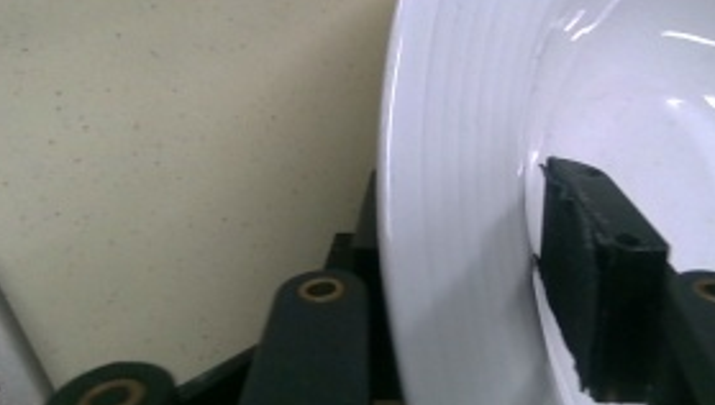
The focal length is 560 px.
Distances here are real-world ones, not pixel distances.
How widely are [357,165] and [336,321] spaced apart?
4.8cm

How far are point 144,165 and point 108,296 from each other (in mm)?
21

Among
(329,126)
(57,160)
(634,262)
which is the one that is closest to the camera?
(634,262)

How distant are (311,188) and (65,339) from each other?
0.045 metres

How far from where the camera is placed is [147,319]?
0.289 feet

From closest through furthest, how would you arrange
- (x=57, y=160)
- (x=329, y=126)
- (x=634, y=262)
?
(x=634, y=262) → (x=57, y=160) → (x=329, y=126)

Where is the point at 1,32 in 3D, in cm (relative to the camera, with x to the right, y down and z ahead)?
(-5.3, -2.6, 9.0)

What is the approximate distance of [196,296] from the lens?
0.301 feet

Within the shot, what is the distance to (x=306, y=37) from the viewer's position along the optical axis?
11.2cm

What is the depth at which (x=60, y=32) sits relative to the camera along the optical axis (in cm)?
9.3

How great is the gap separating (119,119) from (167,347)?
37 mm

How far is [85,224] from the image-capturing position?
0.289ft

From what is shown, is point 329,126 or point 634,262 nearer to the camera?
point 634,262

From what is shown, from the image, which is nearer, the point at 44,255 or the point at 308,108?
the point at 44,255

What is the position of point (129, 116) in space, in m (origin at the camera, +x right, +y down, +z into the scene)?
(-0.036, -0.014, 0.094)

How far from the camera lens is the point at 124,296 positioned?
0.088 m

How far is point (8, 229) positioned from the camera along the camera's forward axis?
84mm

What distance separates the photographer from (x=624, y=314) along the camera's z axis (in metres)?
0.069

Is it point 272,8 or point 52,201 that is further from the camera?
point 272,8

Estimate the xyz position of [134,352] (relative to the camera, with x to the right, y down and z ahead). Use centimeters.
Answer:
(-3.2, 2.2, 8.6)

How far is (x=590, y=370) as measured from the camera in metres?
0.072

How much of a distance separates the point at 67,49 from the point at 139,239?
1.27 inches
